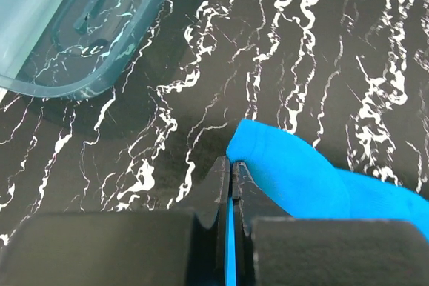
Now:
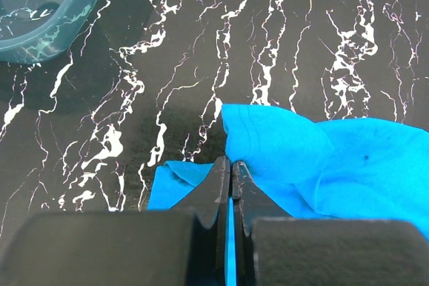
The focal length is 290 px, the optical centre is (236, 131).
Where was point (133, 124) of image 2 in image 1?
[165, 160]
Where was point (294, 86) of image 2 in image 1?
[319, 132]
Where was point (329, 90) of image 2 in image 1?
[353, 138]
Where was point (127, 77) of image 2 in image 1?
[162, 115]
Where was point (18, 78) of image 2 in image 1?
[68, 111]
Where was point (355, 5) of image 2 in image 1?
[386, 51]
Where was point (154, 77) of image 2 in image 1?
[186, 116]
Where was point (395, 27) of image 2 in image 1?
[426, 76]
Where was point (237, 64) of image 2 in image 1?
[265, 107]
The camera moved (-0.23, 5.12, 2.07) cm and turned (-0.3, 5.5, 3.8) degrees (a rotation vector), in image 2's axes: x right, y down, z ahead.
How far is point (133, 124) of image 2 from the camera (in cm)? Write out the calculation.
In image 1: (165, 160)
Lens distortion: small
Corrected for the turn = (165, 160) rotated by (0.3, -5.5, -3.8) degrees = (137, 165)
Shift in y = 165 - 124 = 41 px
Pixels from centre = 165 - 131 = 34 px
Depth = (focal length × move down - pixels from centre × move ahead) / shift = (290 × 5.12 - 34 × 2.07) / 41 = (1484.8 - 70.38) / 41 = 1414.42 / 41 = 34.5 cm
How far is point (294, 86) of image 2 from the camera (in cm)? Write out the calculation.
In image 1: (319, 132)
Lens distortion: small
Corrected for the turn = (319, 132) rotated by (0.3, -5.5, -3.8) degrees = (289, 126)
Shift in y = 126 - 86 = 40 px
Pixels from centre = 126 - 131 = -5 px
Depth = (focal length × move down - pixels from centre × move ahead) / shift = (290 × 5.12 - (-5) × 2.07) / 40 = (1484.8 - (-10.35)) / 40 = 1495.15 / 40 = 37.4 cm
